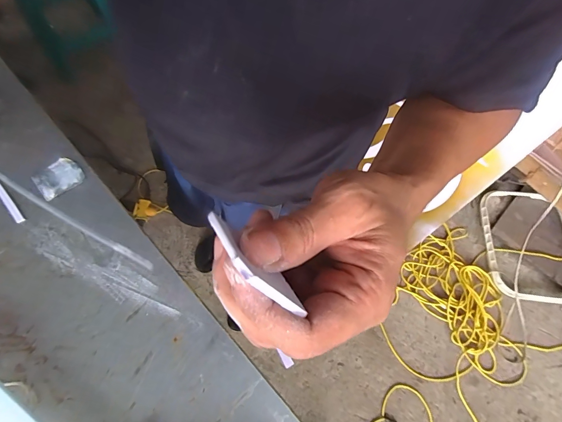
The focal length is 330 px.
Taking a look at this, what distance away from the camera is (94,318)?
0.463 metres

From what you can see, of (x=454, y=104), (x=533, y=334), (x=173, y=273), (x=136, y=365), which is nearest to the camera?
(x=454, y=104)

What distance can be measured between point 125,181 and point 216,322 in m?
1.086

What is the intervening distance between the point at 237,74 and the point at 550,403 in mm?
1601

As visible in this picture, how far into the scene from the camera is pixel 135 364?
45.0 centimetres

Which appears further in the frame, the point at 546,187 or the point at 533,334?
the point at 533,334

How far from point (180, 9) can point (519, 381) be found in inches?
61.27

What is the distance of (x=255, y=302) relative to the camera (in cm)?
13.0

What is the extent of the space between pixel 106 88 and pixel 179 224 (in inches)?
25.85

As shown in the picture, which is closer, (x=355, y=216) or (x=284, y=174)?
(x=355, y=216)

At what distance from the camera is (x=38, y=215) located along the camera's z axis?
20.03 inches

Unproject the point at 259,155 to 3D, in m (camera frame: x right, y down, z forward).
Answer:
(-0.024, -0.059, 0.339)

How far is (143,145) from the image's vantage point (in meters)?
1.424

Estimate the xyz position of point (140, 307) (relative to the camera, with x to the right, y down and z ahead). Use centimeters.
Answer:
(-20.8, 13.8, 47.8)

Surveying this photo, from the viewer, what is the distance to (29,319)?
0.458 metres

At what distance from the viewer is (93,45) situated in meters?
1.298

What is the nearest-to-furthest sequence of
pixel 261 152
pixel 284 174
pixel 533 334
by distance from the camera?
pixel 261 152 < pixel 284 174 < pixel 533 334

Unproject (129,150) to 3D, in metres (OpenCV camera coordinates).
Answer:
(-0.665, -0.271, 1.382)

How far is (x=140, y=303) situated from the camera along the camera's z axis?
47.9 cm

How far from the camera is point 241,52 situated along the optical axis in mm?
240

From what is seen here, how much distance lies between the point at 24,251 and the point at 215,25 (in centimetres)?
47.9

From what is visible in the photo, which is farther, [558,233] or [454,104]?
[558,233]

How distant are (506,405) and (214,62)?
148.1 cm
